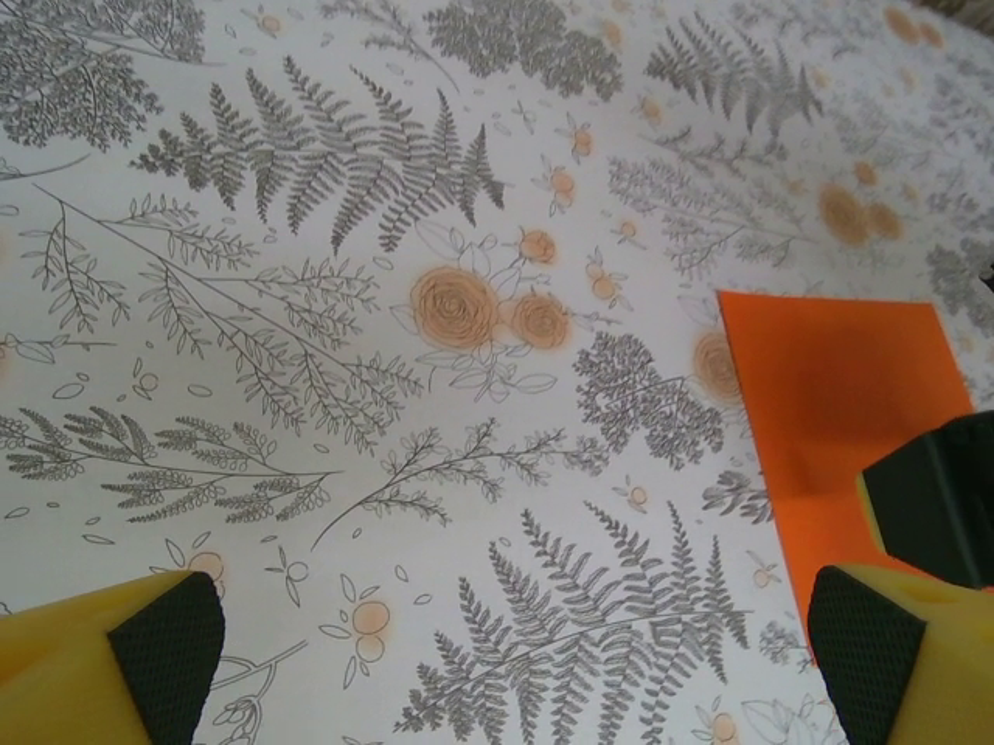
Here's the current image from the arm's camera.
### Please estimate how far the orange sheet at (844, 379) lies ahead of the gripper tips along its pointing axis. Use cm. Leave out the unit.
24.3

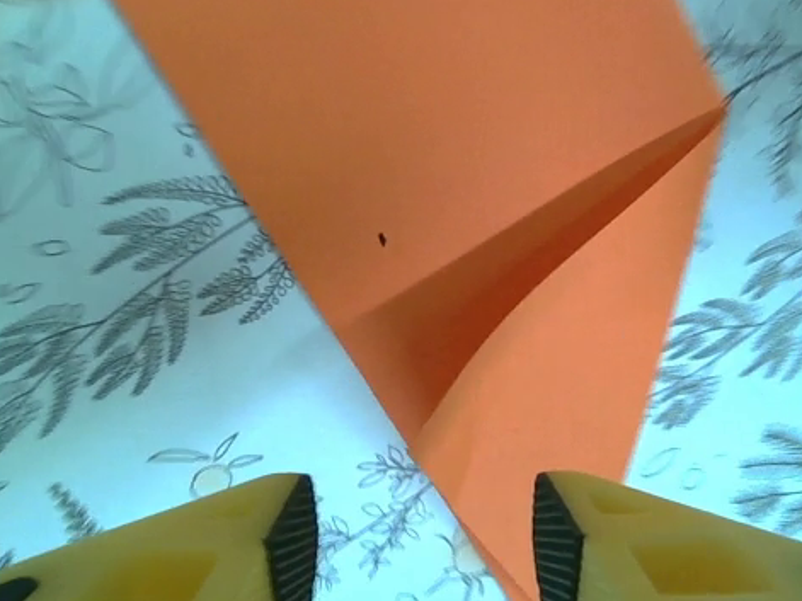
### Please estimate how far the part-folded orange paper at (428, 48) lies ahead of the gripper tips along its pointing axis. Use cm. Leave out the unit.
7.6

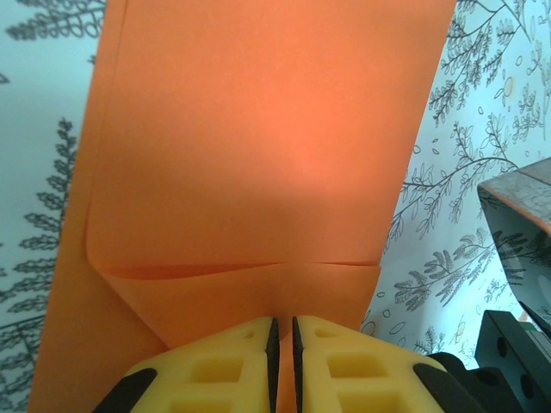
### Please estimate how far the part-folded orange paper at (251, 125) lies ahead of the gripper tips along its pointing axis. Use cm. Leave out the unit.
0.7

